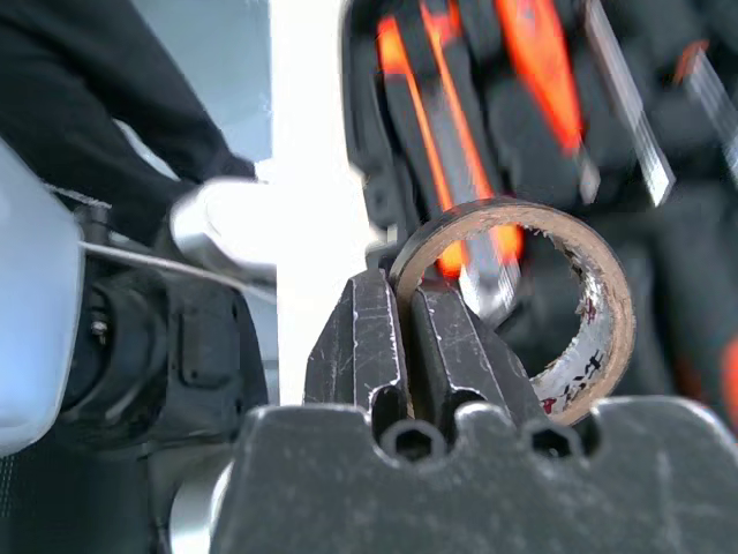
Q1. Guess how far the tape roll located at (524, 296) is from the lens.
a: 3 centimeters b: 14 centimeters c: 7 centimeters
A1. b

Q2. Next: the spot at (356, 329) or the spot at (665, 117), which is closer to the camera?
a: the spot at (665, 117) b: the spot at (356, 329)
A2. b

Q3. What depth would a depth sensor at the camera report for the spot at (599, 193)?
a: 15 centimeters b: 10 centimeters
A3. a

Q4. Is the spot at (587, 244) further away from the camera than the spot at (528, 117)?
a: Yes b: No
A4. b

Q5. Tell me the distance from the camera to the spot at (481, 107).
a: 18 centimeters b: 35 centimeters
A5. a

Q6. How far back from the lens is the spot at (488, 148)?
a: 17 centimeters b: 67 centimeters c: 133 centimeters d: 34 centimeters
A6. a

Q7. For the log: distance between the spot at (488, 148) and the tape roll located at (524, 296)?
a: 6 centimeters b: 9 centimeters c: 14 centimeters
A7. a

